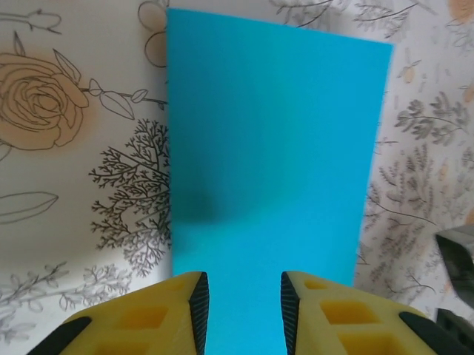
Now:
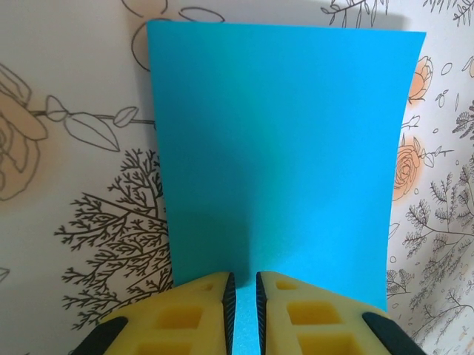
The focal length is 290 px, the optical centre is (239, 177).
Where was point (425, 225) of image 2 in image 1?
[378, 204]
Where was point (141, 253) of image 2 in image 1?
[146, 196]
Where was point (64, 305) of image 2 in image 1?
[91, 229]
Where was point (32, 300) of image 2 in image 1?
[70, 221]
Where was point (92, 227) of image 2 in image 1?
[113, 172]
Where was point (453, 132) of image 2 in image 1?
[395, 127]
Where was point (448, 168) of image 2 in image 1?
[394, 157]
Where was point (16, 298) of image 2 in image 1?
[61, 218]
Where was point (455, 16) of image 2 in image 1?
[386, 36]
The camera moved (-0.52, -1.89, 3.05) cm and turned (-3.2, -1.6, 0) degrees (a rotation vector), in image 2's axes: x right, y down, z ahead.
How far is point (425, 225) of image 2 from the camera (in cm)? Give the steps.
In image 1: (378, 204)
Lens distortion: small
Corrected for the turn = (378, 204) rotated by (3.2, 1.6, 0) degrees = (388, 188)
Shift in x = 388 - 425 = -37 px
Pixels from centre = 388 - 239 = 149 px
Depth = (focal length * move right - pixels from centre * move ahead) / shift = (290 * (-0.52) - 149 * 3.05) / (-37) = (-150.8 - 454.45) / (-37) = -605.25 / (-37) = 16.4 cm
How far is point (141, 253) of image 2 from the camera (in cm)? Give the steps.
In image 1: (146, 196)
Lens distortion: small
Corrected for the turn = (146, 196) rotated by (3.2, 1.6, 0) degrees = (155, 180)
Shift in y = 180 - 253 = -73 px
Pixels from centre = 180 - 177 = 3 px
Depth = (focal length * move down - pixels from centre * move ahead) / shift = (290 * (-1.89) - 3 * 3.05) / (-73) = (-548.1 - 9.15) / (-73) = -557.25 / (-73) = 7.6 cm
